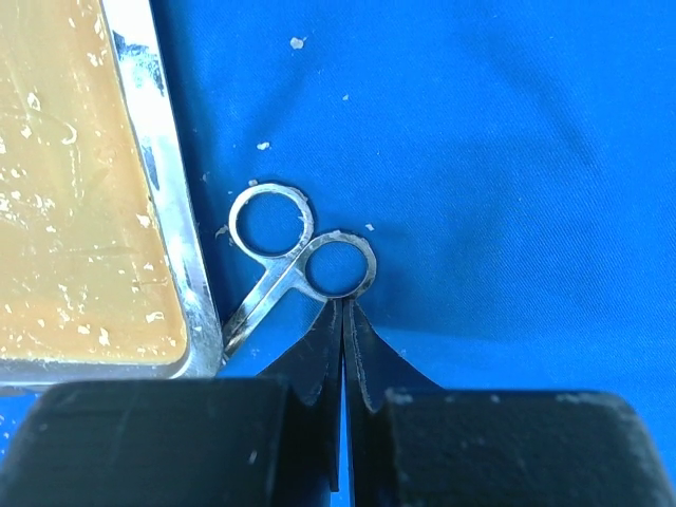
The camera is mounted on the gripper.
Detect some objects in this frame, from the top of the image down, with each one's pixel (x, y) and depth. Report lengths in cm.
- metal tray: [130, 23]; 10.5 cm
- tan wax block: [86, 277]; 14.8 cm

